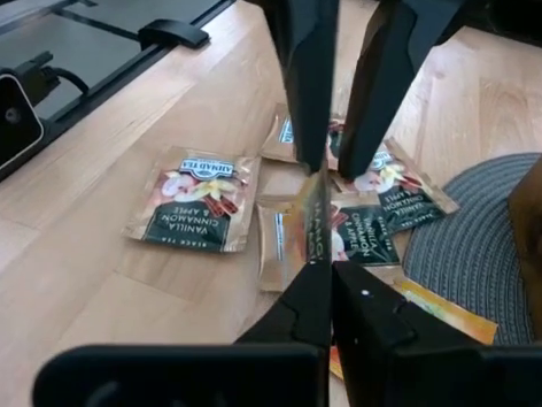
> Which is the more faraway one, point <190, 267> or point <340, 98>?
From the camera's viewpoint, the farther of point <190, 267> and point <340, 98> is point <340, 98>.
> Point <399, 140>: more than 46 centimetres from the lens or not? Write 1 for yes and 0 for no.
0
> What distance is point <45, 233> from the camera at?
Point <45, 233> appears at a camera distance of 20.0 centimetres.
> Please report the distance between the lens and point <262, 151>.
The distance between the lens and point <262, 151> is 25.6 centimetres.
